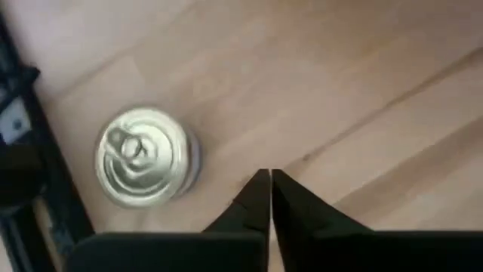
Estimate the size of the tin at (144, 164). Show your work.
Actual span ≈ 9.1 cm
Endpoints: (135, 108), (151, 206)
Span in the image = √((151 - 135)² + (206 - 108)²) = 99 px
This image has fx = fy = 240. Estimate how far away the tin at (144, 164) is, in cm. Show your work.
Distance = focal length × actual span / span in the image = 240 × 9.1 / 99 = 22.1 cm
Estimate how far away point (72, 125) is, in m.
0.282
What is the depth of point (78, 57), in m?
0.294
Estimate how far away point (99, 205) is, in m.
0.260
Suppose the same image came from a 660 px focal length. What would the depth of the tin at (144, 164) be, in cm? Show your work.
Distance = focal length × actual span / span in the image = 660 × 9.1 / 99 = 60.7 cm
